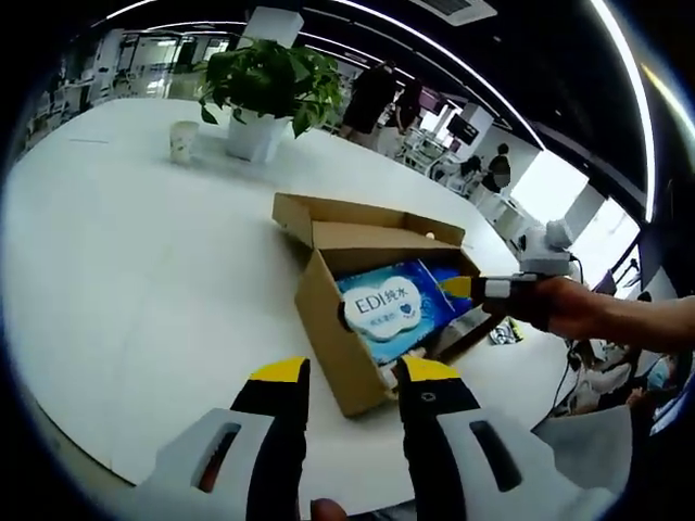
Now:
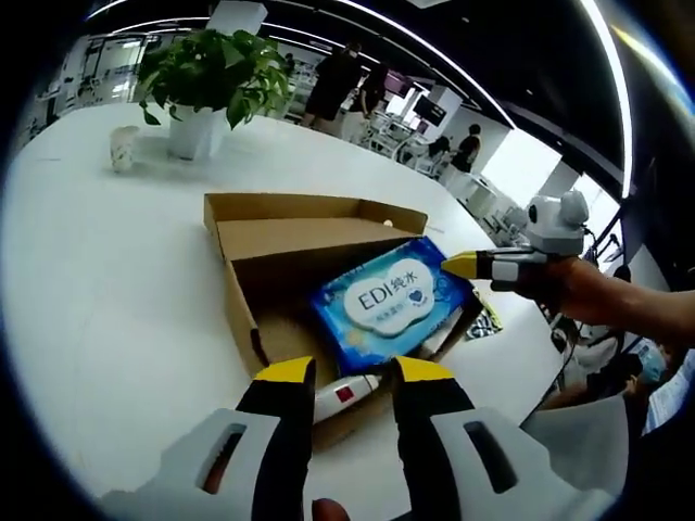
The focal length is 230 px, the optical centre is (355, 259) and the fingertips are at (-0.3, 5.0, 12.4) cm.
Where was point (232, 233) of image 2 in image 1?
[318, 227]
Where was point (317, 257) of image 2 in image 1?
[381, 256]
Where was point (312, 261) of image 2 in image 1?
[376, 258]
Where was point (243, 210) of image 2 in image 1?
[317, 211]
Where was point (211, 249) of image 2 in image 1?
[283, 241]
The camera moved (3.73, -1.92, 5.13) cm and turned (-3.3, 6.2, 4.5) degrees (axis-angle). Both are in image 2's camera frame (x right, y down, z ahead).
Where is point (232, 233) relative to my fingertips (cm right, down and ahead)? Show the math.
Same point in image 1: (318, 227)
Lens distortion: too large to triangulate
Estimated depth ≈ 23.0 cm
Right of the camera ≈ -13.8 cm
Down from the camera ≈ -2.8 cm
From the fingertips = (right, down, depth) − fingertips = (-13.8, -2.8, 23.0) − (-0.3, 5.0, 12.4) = (-13.5, -7.8, 10.6) cm
Would closing now pinch that exact spot? no
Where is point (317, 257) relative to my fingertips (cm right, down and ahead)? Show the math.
Same point in image 1: (381, 256)
Lens distortion: small
With the camera's turn undone = (381, 256) rotated by (3.3, -6.2, -4.5) degrees = (355, 242)
Parallax in x = 355 − 317 = 38 px
Pixels from centre = 355 − 355 = 0 px
Depth = (focal length × move right − pixels from centre × move ahead) ÷ parallax = (230 × 3.73 − 0 × 5.13) ÷ 38 = (857.9 − 0) ÷ 38 = 857.9 ÷ 38 = 22.6 cm
Right of the camera = (x − centre x) × depth ÷ focal length = (317 − 355) × 22.6 ÷ 230 = -3.7 cm
Down from the camera = (y − centre y) × depth ÷ focal length = (257 − 259) × 22.6 ÷ 230 = -0.2 cm
From the fingertips = (right, down, depth) − fingertips = (-3.7, -0.2, 22.6) − (-0.3, 5.0, 12.4) = (-3.4, -5.2, 10.2) cm
Would closing now pinch that exact spot? no
